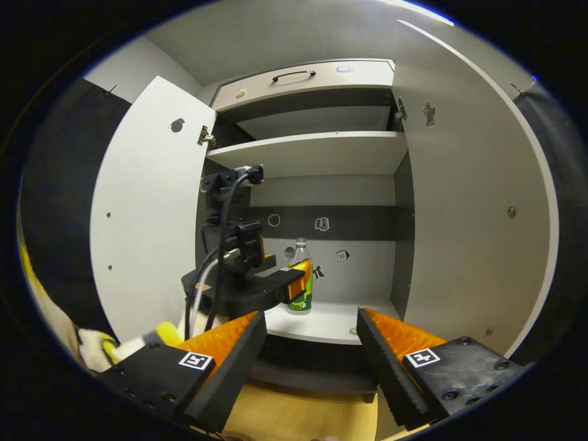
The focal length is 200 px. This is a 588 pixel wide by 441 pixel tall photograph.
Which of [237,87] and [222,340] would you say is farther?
[237,87]

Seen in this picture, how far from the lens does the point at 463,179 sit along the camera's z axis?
131 millimetres

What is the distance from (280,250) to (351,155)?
1.253 feet

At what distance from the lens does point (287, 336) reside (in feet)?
1.12

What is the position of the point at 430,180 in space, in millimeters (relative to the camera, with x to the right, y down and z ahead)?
(183, -63, 213)

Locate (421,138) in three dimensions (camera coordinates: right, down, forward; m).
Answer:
(0.185, -0.140, 0.221)

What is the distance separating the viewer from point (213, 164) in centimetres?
48.5

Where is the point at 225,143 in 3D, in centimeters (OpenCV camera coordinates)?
(-20.7, -25.7, 51.7)

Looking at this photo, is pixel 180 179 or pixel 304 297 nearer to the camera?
pixel 180 179

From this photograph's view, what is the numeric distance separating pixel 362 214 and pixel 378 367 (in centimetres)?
50.2

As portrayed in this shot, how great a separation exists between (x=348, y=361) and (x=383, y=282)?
1.040 ft

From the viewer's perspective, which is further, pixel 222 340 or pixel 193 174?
pixel 193 174

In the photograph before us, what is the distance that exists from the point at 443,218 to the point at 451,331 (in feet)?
0.48

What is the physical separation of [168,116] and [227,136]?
0.765 ft

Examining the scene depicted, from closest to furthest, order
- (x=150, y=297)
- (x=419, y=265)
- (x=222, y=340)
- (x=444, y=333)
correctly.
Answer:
(x=222, y=340), (x=444, y=333), (x=419, y=265), (x=150, y=297)

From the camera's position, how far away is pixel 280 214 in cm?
62.0

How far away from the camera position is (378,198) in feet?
1.72

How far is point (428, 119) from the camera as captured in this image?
182 mm

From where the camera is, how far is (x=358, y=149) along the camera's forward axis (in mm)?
390

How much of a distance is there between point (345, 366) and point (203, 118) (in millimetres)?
891

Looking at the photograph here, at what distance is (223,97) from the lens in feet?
1.47

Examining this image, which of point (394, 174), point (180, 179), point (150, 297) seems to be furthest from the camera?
point (394, 174)

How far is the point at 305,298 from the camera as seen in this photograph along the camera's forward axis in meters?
0.43
